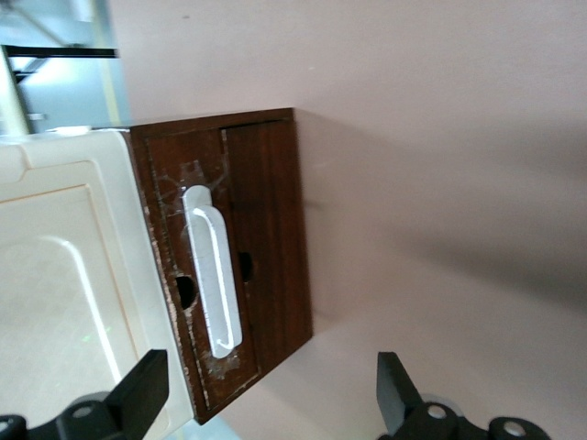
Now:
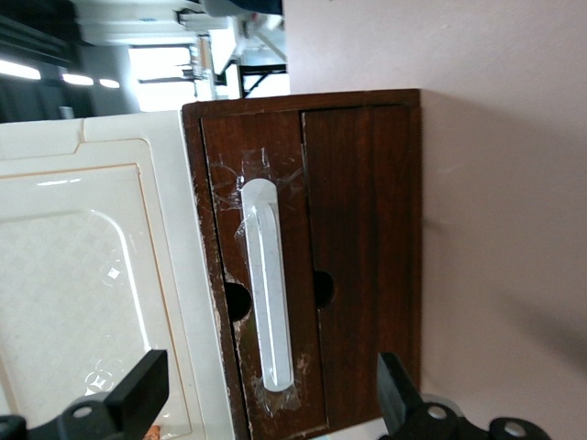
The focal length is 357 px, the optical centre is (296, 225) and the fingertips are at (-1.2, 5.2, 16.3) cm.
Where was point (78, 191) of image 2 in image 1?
[26, 218]
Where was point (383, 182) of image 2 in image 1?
[279, 178]
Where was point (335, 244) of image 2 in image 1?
[252, 229]
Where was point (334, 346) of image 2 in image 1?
[259, 309]
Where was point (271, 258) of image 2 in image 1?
[222, 246]
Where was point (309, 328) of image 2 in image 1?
[240, 299]
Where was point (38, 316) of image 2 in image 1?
out of view
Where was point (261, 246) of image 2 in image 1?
[214, 239]
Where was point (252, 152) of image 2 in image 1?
[188, 164]
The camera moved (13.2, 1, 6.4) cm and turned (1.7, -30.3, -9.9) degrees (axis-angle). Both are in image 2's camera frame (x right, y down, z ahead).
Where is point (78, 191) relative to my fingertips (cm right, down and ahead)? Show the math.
In image 1: (26, 218)
Lens distortion: small
With the camera's turn undone = (26, 218) rotated by (-1.7, 30.3, 9.9) degrees = (256, 206)
Parallax in x = 256 - 78 = 178 px
Pixels from centre = 256 - 296 = -40 px
Depth = (focal length * move right - pixels from centre * move ahead) / parallax = (357 * 13.2 - (-40) * 6.4) / 178 = (4712.4 - (-256)) / 178 = 4968.4 / 178 = 27.9 cm
Right of the camera ≈ -17.2 cm
Down from the camera ≈ -2.7 cm
From the fingertips = (right, down, depth) - fingertips = (-17.2, -2.7, 27.9) - (-1.2, 5.2, 16.3) = (-16.0, -7.9, 11.6) cm
Between the fingers? no
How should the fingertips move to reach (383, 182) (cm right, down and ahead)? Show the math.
In image 1: (279, 178)
Lens distortion: small
With the camera's turn undone = (279, 178) rotated by (-1.7, 30.3, 9.9) degrees = (490, 199)
Parallax in x = 490 - 383 = 107 px
Pixels from centre = 490 - 296 = 194 px
Depth = (focal length * move right - pixels from centre * move ahead) / parallax = (357 * 13.2 - 194 * 6.4) / 107 = (4712.4 - 1241.6) / 107 = 3470.8 / 107 = 32.4 cm
Right of the camera = (x - centre x) * depth / focal length = (383 - 296) * 32.4 / 357 = 7.9 cm
Down from the camera = (y - centre y) * depth / focal length = (182 - 225) * 32.4 / 357 = -3.9 cm
From the fingertips = (right, down, depth) - fingertips = (7.9, -3.9, 32.4) - (-1.2, 5.2, 16.3) = (9.1, -9.1, 16.1) cm
Between the fingers? no
